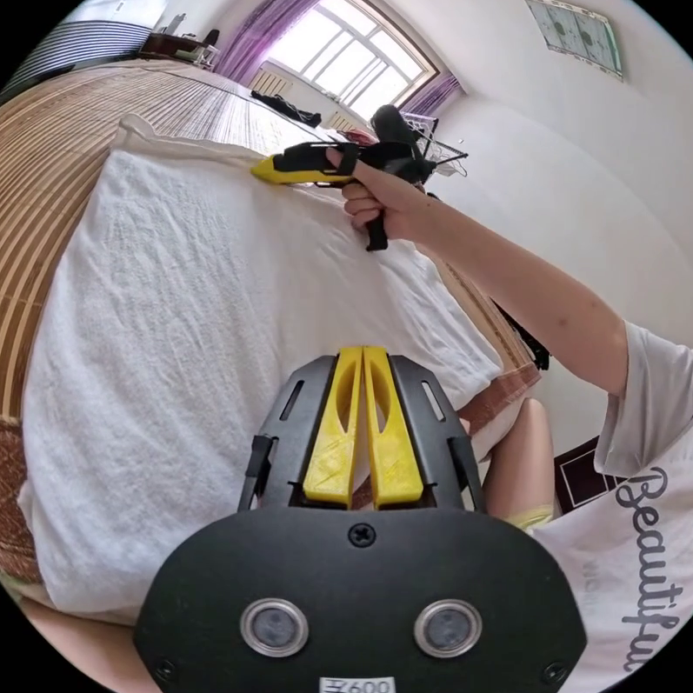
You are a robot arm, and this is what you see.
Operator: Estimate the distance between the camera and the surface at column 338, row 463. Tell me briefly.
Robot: Estimated at 7.1 centimetres.
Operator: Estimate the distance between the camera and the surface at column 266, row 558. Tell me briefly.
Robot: Estimated at 4.1 centimetres.
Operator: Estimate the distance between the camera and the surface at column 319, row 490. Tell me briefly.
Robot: Estimated at 6.3 centimetres.
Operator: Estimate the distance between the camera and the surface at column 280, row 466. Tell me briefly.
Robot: Estimated at 6.9 centimetres.
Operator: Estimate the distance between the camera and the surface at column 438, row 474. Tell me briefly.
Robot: Estimated at 6.4 centimetres.
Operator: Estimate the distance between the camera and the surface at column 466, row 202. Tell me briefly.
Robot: Estimated at 280.3 centimetres.
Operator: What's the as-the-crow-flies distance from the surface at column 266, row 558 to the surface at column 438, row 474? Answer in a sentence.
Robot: I get 5.2 centimetres.
